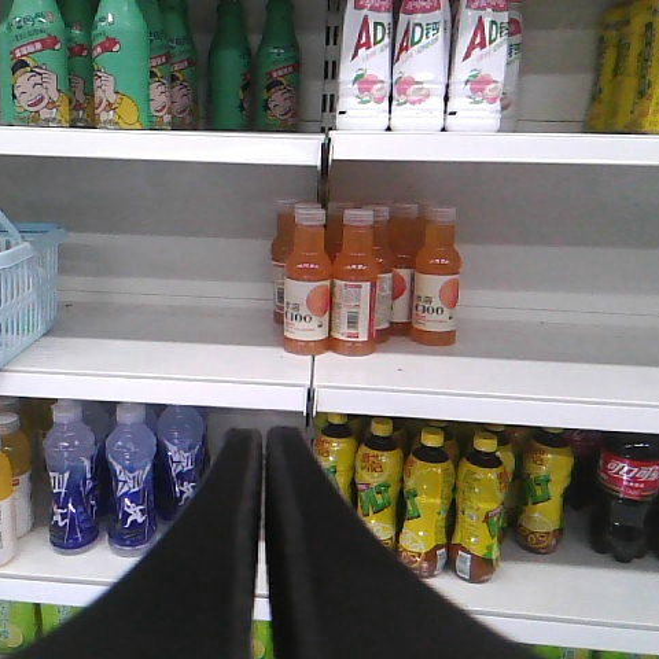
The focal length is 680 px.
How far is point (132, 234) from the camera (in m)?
1.15
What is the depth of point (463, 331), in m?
1.04
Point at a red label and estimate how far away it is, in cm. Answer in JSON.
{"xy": [633, 479], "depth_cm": 93.4}
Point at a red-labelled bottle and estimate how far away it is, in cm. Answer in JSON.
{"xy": [309, 268], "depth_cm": 89.6}
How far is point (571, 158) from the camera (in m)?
0.70
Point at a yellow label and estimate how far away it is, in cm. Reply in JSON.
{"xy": [379, 467], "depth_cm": 92.8}
